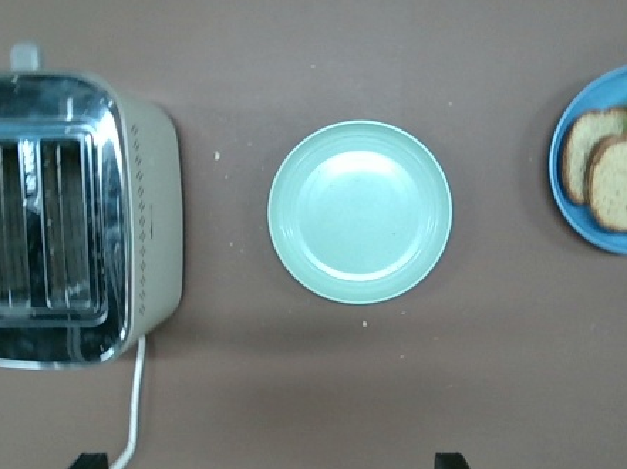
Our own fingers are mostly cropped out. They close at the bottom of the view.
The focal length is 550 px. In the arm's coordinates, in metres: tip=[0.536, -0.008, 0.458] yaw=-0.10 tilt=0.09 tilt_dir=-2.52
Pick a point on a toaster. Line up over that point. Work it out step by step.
Toaster: pixel (63, 171)
Going straight down, the gripper lands at: (327, 251)
Offset right in the image: about -0.230 m
Offset up in the image: about 0.095 m
Image right, in the arm's axes = (cos(yaw), sin(yaw)) = (cos(-0.10), sin(-0.10)) = (0.995, -0.100)
Image up, in the arm's axes = (-sin(yaw), cos(yaw)) = (0.100, 0.995)
Move = offset right * image right + offset up * image up = -0.230 * (0.995, -0.100) + 0.095 * (0.100, 0.995) = (-0.219, 0.118) m
Goal = tip + move = (0.536, -0.008) + (-0.219, 0.118) = (0.317, 0.110) m
Distance to move = sqrt((-0.219)^2 + 0.118^2) = 0.249 m
Lined up already (within 0.02 m)? 0.249 >= 0.02, so no
